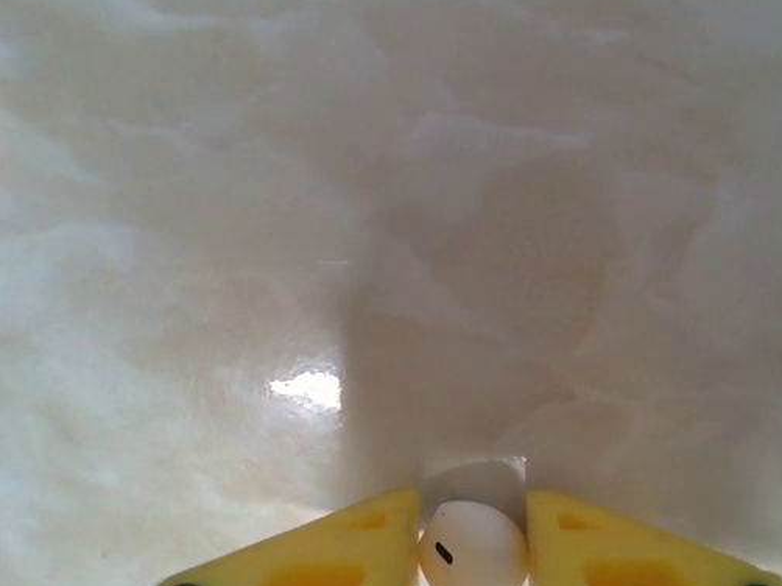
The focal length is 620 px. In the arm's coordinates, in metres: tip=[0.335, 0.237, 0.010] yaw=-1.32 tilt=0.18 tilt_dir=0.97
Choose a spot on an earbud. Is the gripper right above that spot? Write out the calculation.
Earbud: pixel (474, 550)
Where the gripper would land: (476, 520)
Error right in the picture ≈ 0.000 m
Error up in the picture ≈ -0.001 m
Picture right, in the arm's axes = (cos(yaw), sin(yaw)) = (cos(-1.32), sin(-1.32)) = (0.248, -0.969)
Picture up, in the arm's axes = (-sin(yaw), cos(yaw)) = (0.969, 0.248)
Move = error right × picture right + error up × picture up = 0.000 × (0.248, -0.969) + (-0.001) × (0.969, 0.248) = (-0.001, 0.000) m
Goal = tip + move = (0.335, 0.237) + (-0.001, 0.000) = (0.334, 0.237) m
Distance to move = √((-0.001)² + 0.000²) = 0.001 m
Lined up (within 0.02 m)? 0.001 < 0.02, so yes
